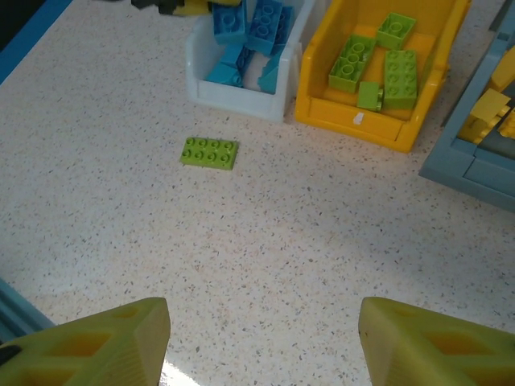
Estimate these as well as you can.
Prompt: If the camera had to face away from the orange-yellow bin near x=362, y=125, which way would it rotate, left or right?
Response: Left

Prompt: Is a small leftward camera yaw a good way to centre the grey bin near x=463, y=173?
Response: No

